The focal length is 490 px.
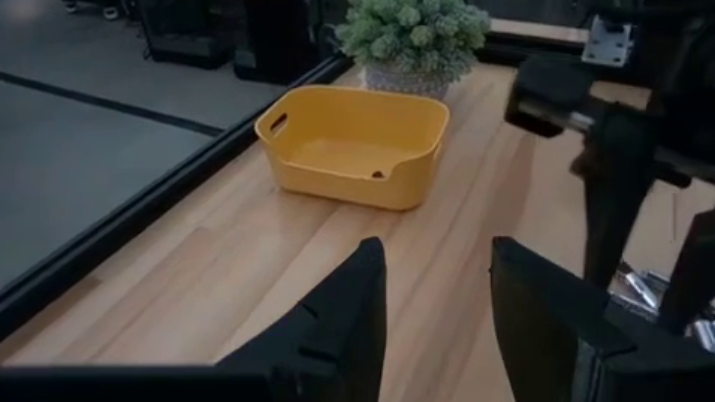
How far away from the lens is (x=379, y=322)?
0.089 metres

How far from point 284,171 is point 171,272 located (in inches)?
4.60

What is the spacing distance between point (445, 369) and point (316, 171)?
18.4cm

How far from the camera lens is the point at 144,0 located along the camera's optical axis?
275.4 centimetres

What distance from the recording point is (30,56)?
3.084 m

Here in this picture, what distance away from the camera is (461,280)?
1.114ft

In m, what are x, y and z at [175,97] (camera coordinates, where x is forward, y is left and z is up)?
(2.509, 0.928, 0.530)

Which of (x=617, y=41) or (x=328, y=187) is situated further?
(x=617, y=41)

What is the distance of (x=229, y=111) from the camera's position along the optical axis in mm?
2375

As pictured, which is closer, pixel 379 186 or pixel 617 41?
pixel 379 186

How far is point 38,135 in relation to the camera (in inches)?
89.84

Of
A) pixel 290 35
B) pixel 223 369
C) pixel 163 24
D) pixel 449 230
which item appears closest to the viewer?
pixel 223 369

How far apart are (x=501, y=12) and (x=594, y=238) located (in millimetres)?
3249

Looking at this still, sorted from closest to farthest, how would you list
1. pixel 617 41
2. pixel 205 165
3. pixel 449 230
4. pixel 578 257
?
pixel 578 257
pixel 449 230
pixel 205 165
pixel 617 41

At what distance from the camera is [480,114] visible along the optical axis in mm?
526

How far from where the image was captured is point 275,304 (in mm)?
334

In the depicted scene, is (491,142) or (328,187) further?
(491,142)

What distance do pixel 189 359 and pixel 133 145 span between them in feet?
6.823

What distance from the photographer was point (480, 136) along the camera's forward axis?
1.605 ft

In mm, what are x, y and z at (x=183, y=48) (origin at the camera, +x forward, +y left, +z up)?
(2796, 998, 878)

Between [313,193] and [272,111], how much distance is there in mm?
85

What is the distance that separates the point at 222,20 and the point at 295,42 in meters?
0.516

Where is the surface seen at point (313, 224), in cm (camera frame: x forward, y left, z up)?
(39.6, 3.5, -1.9)
